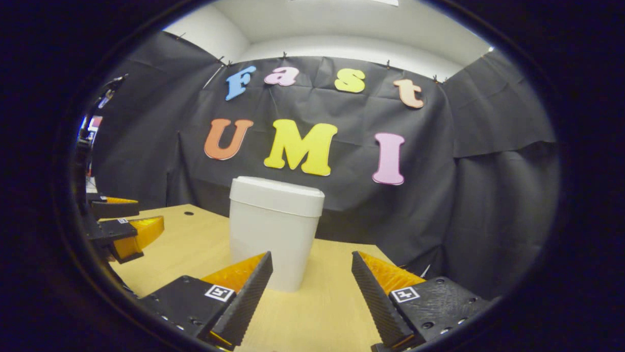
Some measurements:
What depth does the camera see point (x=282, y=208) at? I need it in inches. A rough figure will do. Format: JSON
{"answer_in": 12}
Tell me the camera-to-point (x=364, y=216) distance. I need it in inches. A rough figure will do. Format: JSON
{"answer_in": 30}
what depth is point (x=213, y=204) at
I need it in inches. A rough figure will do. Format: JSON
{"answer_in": 32}
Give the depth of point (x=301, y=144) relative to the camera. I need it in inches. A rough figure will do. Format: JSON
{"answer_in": 33}
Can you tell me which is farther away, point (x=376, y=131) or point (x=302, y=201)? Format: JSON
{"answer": "point (x=376, y=131)"}
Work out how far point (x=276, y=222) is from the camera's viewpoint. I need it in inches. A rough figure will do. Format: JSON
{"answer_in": 12}
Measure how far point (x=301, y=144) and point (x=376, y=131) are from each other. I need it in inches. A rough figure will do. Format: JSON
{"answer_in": 16}
